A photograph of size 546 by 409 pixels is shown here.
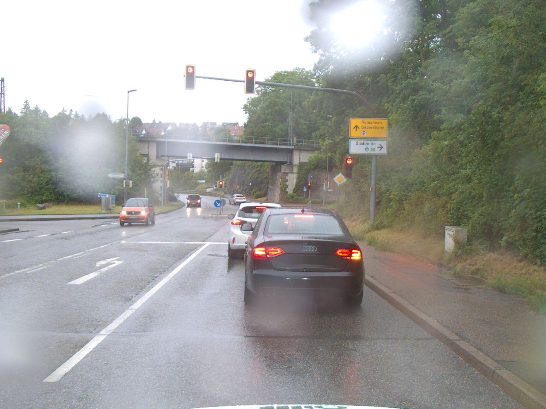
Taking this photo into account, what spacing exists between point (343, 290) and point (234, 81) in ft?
55.1

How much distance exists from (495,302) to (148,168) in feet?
208

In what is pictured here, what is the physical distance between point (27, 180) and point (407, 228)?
51513 millimetres

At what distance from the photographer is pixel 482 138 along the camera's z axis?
1400 centimetres

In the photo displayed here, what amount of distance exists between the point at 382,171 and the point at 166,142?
189 ft

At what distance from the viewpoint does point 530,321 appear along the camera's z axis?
276 inches

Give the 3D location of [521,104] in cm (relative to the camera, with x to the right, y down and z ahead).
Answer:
(546, -210, 1209)

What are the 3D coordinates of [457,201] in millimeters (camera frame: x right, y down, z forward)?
(4871, -63, 14523)

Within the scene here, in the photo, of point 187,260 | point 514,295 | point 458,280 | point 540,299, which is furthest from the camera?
point 187,260

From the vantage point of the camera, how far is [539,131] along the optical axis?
10.9m

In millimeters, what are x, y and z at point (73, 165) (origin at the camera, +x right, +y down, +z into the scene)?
(-22351, -4191, 61913)

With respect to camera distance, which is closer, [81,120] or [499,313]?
[499,313]

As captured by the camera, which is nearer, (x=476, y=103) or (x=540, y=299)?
(x=540, y=299)

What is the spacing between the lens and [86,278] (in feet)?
34.9

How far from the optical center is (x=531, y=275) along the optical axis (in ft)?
32.7

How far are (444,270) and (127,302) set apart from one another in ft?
24.5

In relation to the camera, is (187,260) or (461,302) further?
(187,260)

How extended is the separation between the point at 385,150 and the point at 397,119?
382 cm

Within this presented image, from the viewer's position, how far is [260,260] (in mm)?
7493

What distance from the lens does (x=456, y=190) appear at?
15.1 m

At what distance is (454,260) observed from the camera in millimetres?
12853

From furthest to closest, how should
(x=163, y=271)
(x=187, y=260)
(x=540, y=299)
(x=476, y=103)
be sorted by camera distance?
(x=476, y=103)
(x=187, y=260)
(x=163, y=271)
(x=540, y=299)

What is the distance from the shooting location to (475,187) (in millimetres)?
13665
